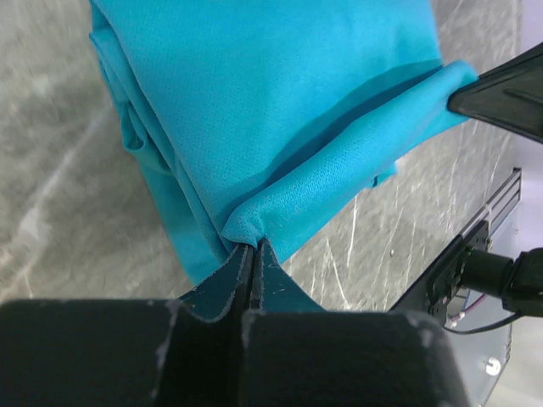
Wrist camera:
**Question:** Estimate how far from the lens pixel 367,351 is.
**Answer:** Around 3.1 centimeters.

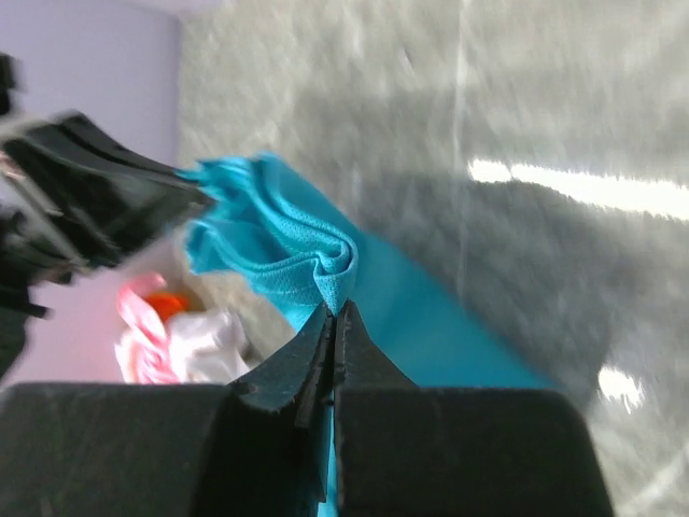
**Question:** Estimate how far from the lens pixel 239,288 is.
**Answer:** Around 53.3 centimeters.

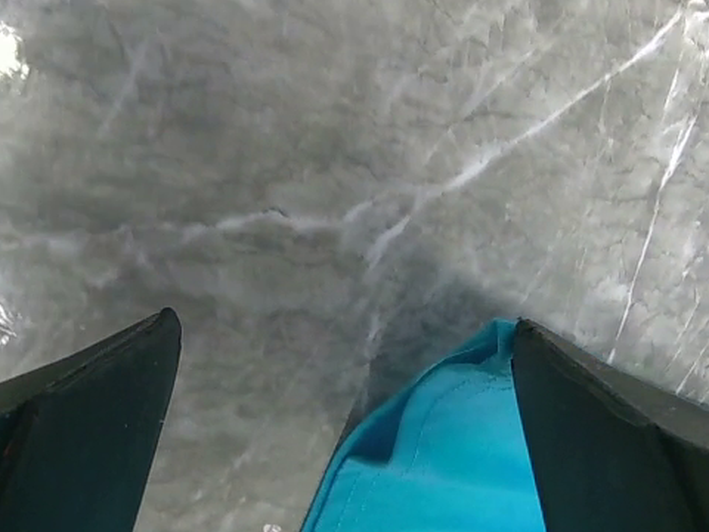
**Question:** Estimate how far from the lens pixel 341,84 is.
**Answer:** Around 18.1 centimeters.

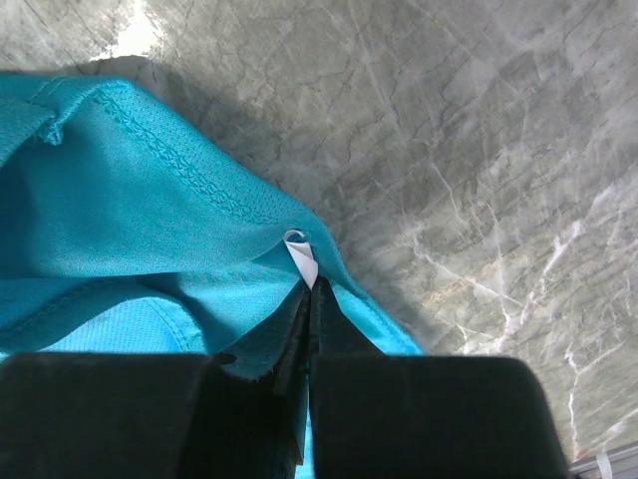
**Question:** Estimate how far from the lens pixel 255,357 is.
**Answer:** Around 7.5 centimeters.

